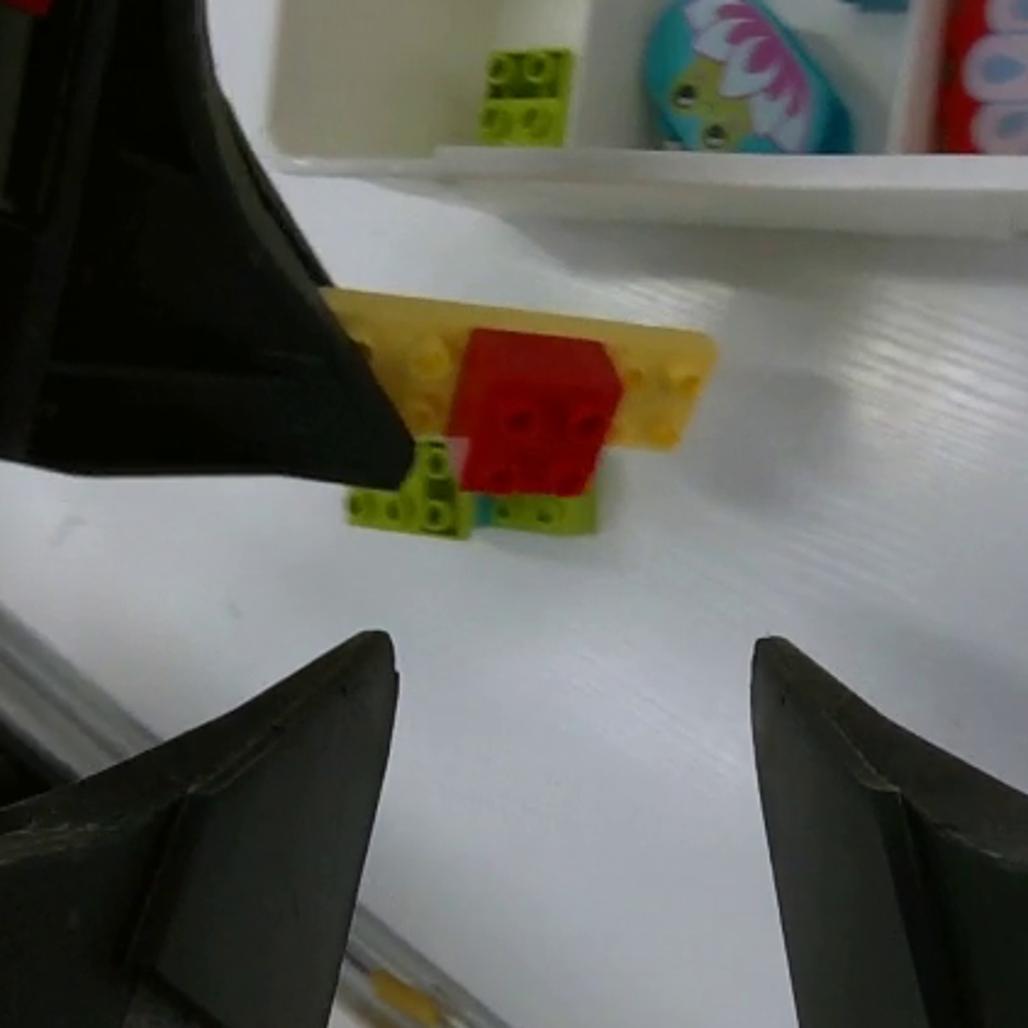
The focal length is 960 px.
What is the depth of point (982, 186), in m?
0.184
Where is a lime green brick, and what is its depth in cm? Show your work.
Location: (532, 515)
Edge pixels: (493, 510), (595, 510)
Apparent size = 595 - 493 = 102 px
Actual size ~ 3.5 cm
Distance = focal length * actual size / apparent size = 960 * 3.5 / 102 = 32.9 cm
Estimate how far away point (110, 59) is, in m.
0.133
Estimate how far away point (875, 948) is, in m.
0.079
